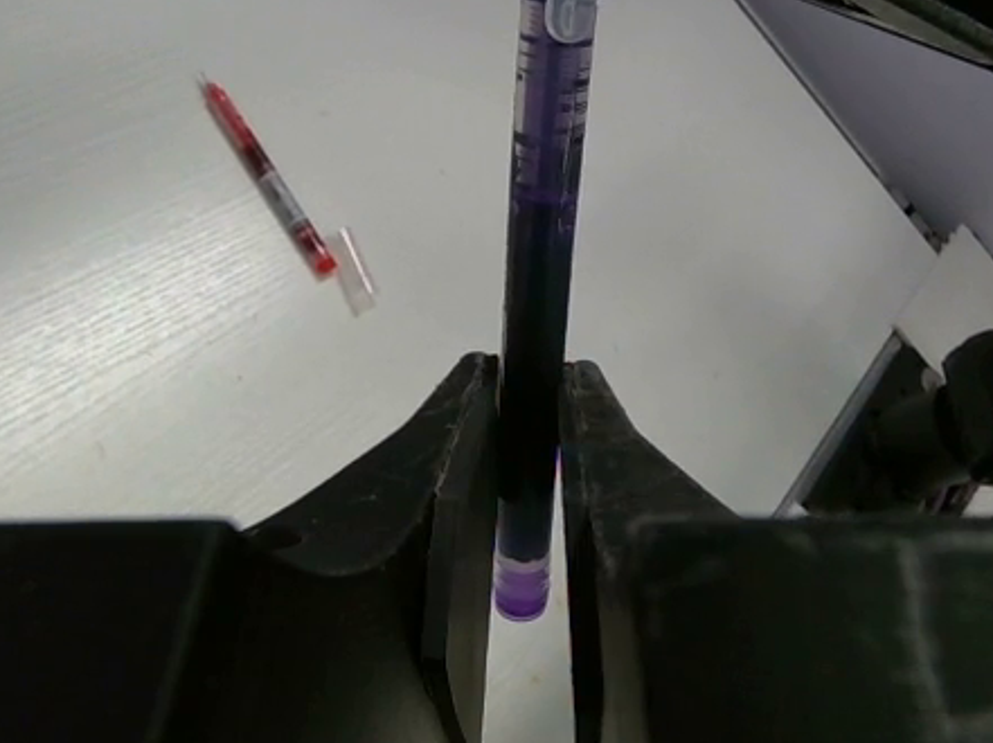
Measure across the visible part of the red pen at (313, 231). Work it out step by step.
Physical span ~ 12.3 cm
Endpoints: (213, 118), (373, 299)
Span in the image = sqrt((373 - 213)**2 + (299 - 118)**2) = 242 px
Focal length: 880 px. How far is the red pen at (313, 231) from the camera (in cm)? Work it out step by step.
Distance = focal length * physical span / span in the image = 880 * 12.3 / 242 = 44.7 cm
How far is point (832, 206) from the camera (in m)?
0.719
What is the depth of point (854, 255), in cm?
70.6
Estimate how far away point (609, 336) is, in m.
0.529
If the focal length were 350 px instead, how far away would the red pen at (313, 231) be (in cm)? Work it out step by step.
Distance = focal length * physical span / span in the image = 350 * 12.3 / 242 = 17.8 cm
